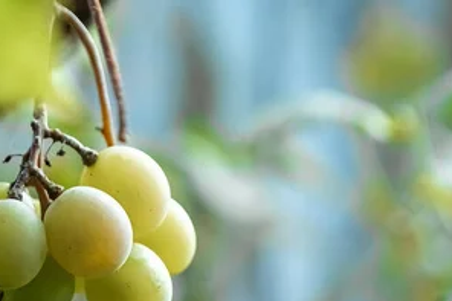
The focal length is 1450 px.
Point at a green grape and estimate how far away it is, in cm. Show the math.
Pixel: (87, 233)
Edges: (61, 194), (113, 271)
Apparent span = √((113 − 61)² + (271 − 194)²) = 93 px
Real span ≈ 1.8 cm
Depth = focal length × real span / apparent span = 1450 × 1.8 / 93 = 28.1 cm
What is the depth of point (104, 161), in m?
0.299
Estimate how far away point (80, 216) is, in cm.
27.3
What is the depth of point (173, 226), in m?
0.320
